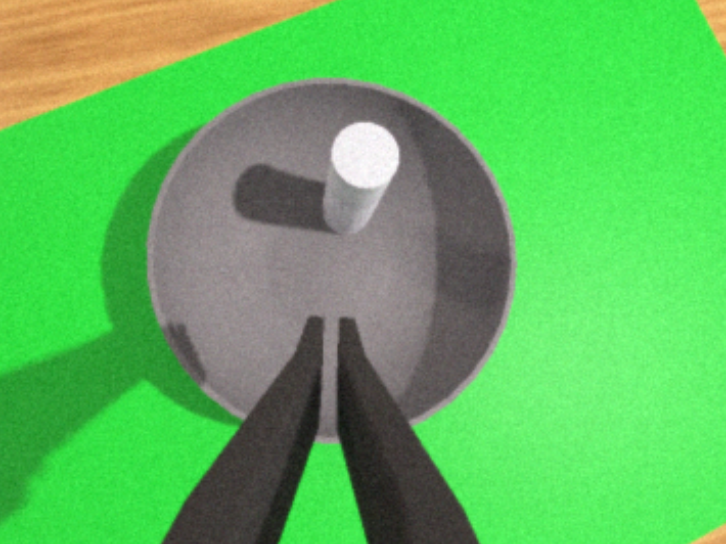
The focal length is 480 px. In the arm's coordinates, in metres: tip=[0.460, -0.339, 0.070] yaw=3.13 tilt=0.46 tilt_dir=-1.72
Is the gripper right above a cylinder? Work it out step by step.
Cylinder: at (358, 174)
Going straight down, the gripper lands at: (315, 352)
Gap right in the picture ~ 0.011 m
Gap up in the picture ~ 0.072 m
Picture right, in the arm's axes = (cos(yaw), sin(yaw)) = (cos(3.13), sin(3.13)) = (-1.000, 0.012)
Picture up, in the arm's axes = (-sin(yaw), cos(yaw)) = (-0.012, -1.000)
Move = gap right * picture right + gap up * picture up = 0.011 * (-1.000, 0.012) + 0.072 * (-0.012, -1.000) = (-0.012, -0.072) m
Goal = tip + move = (0.460, -0.339) + (-0.012, -0.072) = (0.448, -0.411) m
Length of the move = sqrt((-0.012)**2 + (-0.072)**2) = 0.073 m
Lined up (within 0.02 m)? 0.073 >= 0.02, so no
